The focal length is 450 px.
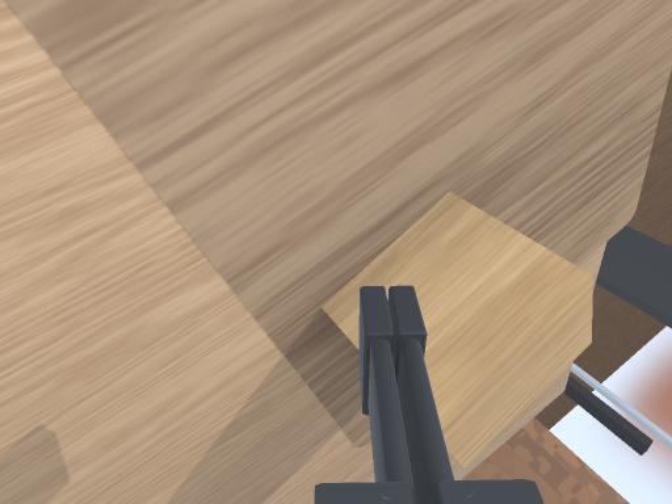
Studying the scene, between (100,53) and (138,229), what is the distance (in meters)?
0.053

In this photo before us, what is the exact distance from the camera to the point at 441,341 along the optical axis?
183mm

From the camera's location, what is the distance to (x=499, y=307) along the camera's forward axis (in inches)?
7.14

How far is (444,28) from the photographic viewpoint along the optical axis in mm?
173

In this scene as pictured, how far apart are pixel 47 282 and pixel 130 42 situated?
7.6 cm

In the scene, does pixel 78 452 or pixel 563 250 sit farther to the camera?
pixel 563 250

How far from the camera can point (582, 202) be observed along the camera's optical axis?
0.312 metres

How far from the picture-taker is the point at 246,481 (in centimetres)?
26.1

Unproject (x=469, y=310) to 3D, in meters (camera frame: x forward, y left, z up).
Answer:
(0.186, -0.054, -0.024)

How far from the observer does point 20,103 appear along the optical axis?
0.114 m

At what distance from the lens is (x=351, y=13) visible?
0.489ft

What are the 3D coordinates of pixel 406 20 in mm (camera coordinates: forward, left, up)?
(162, -25, 82)

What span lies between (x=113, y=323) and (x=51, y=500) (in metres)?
0.091

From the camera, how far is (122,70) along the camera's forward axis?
0.122m

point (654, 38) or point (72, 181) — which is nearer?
point (72, 181)

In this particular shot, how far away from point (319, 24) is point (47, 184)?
0.309 feet

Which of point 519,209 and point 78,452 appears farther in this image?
point 519,209
